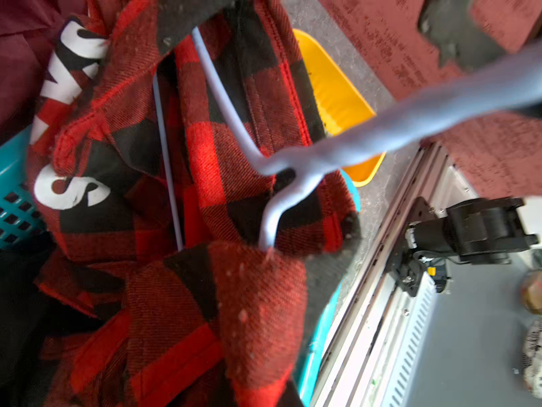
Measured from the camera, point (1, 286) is 120 mm away.
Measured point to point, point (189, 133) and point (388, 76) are 660 mm apart.
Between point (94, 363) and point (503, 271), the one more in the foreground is point (94, 363).
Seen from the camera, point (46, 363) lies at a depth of 124 mm.
